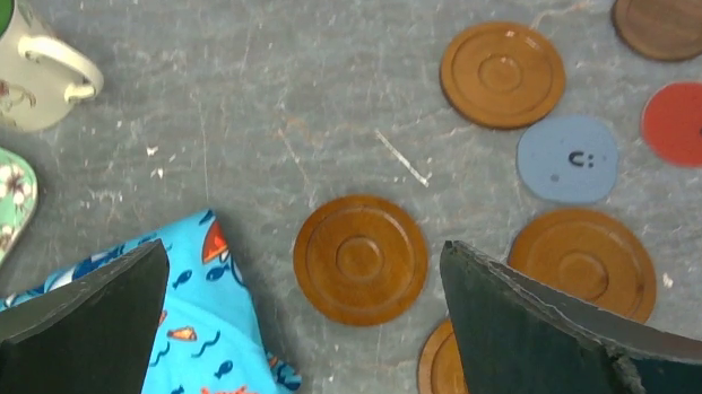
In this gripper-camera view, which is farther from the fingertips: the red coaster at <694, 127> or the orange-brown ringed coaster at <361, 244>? red coaster
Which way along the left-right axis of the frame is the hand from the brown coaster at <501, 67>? left
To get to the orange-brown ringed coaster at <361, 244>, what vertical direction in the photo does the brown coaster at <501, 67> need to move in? down
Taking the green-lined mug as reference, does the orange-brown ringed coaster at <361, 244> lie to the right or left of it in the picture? right
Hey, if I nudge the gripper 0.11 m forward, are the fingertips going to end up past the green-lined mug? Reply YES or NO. NO
